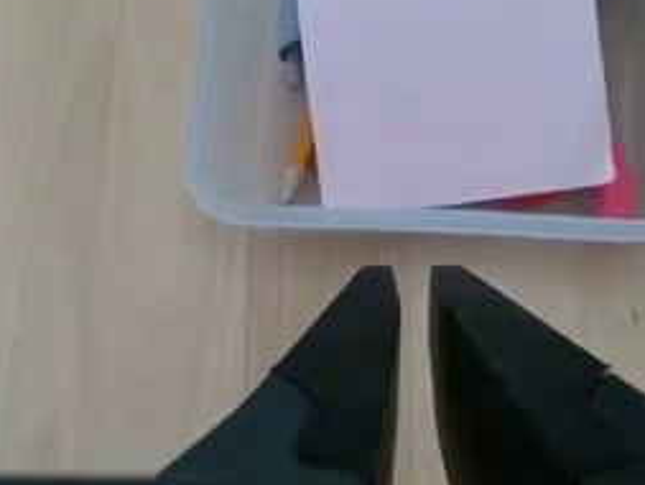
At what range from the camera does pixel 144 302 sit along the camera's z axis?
9.80 inches

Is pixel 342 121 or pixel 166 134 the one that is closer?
pixel 342 121

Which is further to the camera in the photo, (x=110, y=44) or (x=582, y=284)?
(x=110, y=44)

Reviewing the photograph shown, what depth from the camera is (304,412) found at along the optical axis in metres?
0.070

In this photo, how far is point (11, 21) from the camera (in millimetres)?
278

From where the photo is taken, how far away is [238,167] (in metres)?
0.255

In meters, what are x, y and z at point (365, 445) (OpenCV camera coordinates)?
(0.003, 0.016, 0.066)

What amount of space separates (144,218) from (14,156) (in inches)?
1.96

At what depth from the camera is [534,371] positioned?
0.078 meters

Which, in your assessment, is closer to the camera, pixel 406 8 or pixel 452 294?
pixel 452 294

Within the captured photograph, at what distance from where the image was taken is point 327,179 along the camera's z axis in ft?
0.763

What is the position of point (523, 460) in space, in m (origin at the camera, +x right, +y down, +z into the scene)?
(0.018, 0.019, 0.074)

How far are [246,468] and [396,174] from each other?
0.174m

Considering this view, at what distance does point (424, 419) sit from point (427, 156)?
2.81 inches

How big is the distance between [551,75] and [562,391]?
16.2cm

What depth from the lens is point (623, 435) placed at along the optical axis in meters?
0.066

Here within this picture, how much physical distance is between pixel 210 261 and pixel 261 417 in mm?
183

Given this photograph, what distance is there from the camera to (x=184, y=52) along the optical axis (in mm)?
265

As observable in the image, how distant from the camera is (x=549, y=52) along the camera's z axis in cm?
21.9

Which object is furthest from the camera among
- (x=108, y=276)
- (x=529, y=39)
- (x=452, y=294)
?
(x=108, y=276)

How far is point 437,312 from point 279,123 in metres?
0.162

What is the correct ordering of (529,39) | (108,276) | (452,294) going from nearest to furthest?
(452,294), (529,39), (108,276)

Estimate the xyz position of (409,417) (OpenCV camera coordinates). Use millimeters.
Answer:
(24, 47, 231)
